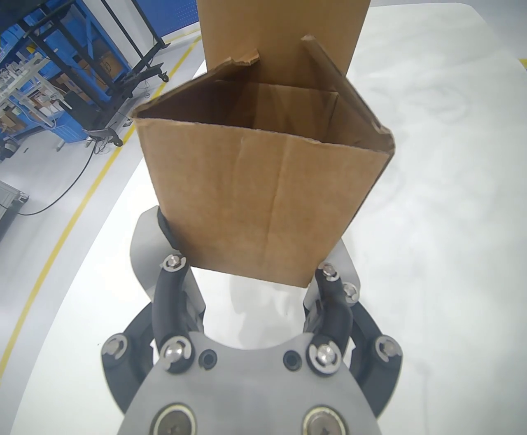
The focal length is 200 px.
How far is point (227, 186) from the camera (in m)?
0.070
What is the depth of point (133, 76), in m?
2.063
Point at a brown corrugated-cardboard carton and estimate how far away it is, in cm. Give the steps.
Location: (264, 156)
Edge pixels: (141, 143), (393, 143)
Size in the image = 393 - 141 = 252 px
Real size ≈ 7.6 cm
Depth = focal length · real size / size in the image = 200 · 7.6 / 252 = 6.0 cm
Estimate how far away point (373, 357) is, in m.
0.065
